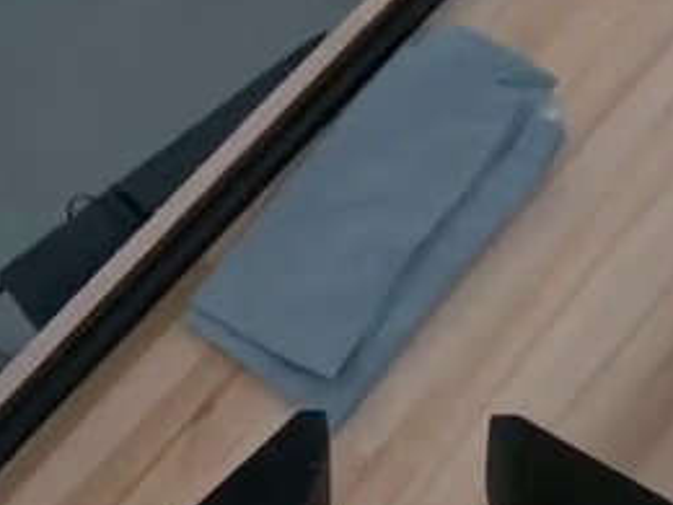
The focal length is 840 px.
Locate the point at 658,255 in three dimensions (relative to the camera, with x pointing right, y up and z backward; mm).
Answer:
(194, -2, -505)

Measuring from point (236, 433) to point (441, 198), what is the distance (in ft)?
0.601

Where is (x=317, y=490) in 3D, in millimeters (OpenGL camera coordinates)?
(-2, -24, -84)

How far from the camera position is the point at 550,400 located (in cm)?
47.7

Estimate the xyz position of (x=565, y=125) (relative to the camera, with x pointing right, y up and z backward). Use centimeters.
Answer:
(14.4, 7.9, -53.6)

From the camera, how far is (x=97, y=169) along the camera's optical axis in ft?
4.839

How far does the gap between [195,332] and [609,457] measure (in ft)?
0.815

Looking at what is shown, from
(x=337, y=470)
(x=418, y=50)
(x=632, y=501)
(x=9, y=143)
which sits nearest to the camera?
(x=632, y=501)

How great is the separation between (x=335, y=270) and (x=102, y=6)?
4.180ft

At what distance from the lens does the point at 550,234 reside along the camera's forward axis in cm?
51.1

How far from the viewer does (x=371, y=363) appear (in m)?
0.474

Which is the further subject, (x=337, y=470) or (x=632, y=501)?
(x=337, y=470)

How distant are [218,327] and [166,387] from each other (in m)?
0.046

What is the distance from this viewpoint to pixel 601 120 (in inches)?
21.15

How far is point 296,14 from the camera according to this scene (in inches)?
62.02

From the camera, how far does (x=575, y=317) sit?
0.493m

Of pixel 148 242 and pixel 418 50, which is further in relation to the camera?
pixel 418 50

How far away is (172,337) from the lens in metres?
0.494

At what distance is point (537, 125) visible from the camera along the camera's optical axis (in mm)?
516

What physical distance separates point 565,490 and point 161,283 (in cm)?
43.6

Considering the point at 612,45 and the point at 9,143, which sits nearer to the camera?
the point at 612,45

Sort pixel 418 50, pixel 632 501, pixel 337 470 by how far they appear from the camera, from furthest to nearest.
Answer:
1. pixel 418 50
2. pixel 337 470
3. pixel 632 501

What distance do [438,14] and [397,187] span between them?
0.135m
